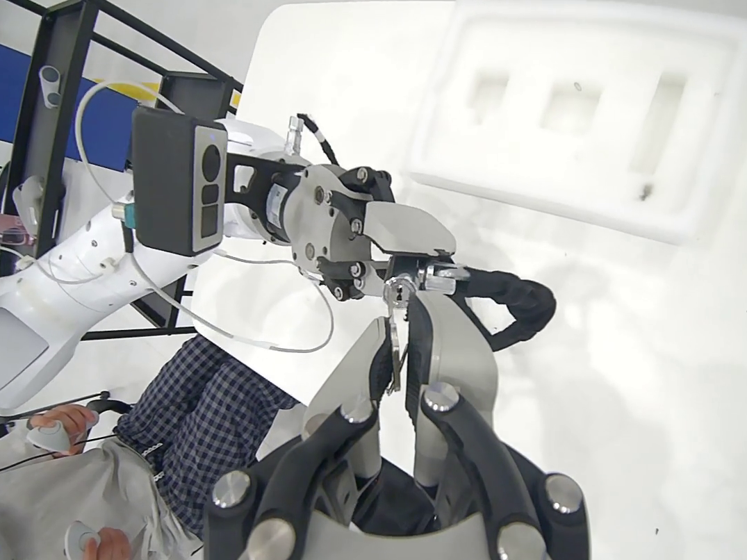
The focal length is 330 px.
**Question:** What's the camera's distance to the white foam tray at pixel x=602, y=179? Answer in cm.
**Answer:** 31.9 centimeters

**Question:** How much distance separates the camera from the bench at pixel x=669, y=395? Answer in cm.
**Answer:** 32.6 centimeters

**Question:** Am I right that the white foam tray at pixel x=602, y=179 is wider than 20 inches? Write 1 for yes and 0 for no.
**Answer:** 0

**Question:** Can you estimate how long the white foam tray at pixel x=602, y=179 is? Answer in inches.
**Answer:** 12.3 inches

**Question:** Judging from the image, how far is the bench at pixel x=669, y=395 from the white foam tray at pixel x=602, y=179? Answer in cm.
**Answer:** 22.9 centimeters

